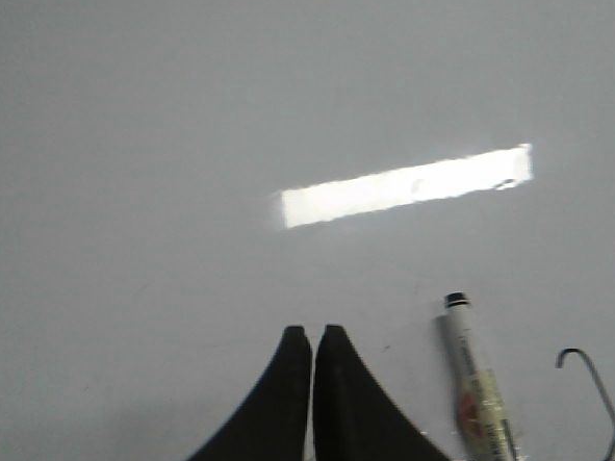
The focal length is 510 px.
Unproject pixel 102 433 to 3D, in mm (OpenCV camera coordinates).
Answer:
(-126, 125, 324)

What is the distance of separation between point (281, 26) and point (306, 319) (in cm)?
26.6

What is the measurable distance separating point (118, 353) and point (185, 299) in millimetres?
54

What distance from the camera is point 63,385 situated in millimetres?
334

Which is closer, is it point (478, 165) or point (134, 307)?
point (134, 307)

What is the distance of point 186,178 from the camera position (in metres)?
0.394

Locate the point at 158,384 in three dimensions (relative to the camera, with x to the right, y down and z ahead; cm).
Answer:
(-9.5, 9.9, 33.6)

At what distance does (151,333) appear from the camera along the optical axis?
348 millimetres

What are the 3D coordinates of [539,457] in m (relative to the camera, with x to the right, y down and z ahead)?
(0.144, 0.141, 0.324)

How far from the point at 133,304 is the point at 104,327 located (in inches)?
0.90

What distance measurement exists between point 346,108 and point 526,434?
27.0cm

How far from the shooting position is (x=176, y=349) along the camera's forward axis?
344 mm

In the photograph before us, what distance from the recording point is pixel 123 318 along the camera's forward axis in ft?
1.152

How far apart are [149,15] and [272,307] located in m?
0.289

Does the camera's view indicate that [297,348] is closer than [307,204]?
Yes

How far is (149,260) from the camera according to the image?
367 millimetres

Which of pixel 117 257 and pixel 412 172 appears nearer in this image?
pixel 117 257

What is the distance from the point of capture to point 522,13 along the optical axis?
47.3 cm

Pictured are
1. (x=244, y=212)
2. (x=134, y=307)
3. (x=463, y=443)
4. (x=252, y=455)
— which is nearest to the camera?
(x=252, y=455)

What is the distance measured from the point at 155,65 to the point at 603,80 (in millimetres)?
387

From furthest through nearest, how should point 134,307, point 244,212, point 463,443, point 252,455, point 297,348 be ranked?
point 244,212, point 134,307, point 463,443, point 297,348, point 252,455

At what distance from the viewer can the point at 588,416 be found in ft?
1.097

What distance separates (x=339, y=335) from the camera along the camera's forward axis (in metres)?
0.104
